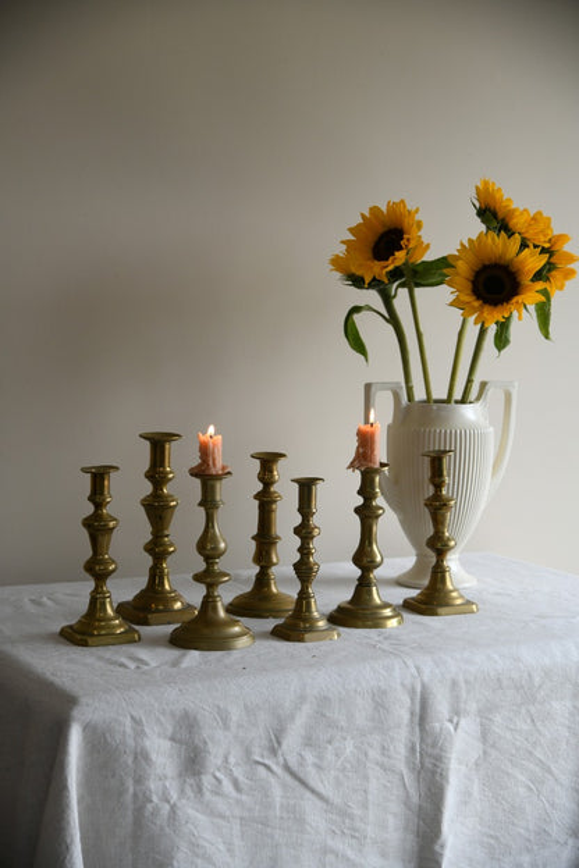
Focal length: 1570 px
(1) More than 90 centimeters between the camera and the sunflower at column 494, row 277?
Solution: yes
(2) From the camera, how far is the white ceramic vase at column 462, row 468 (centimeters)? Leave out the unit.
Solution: 215.0
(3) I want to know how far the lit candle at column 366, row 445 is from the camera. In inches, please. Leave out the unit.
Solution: 77.5
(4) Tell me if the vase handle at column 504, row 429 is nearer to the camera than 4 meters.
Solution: yes
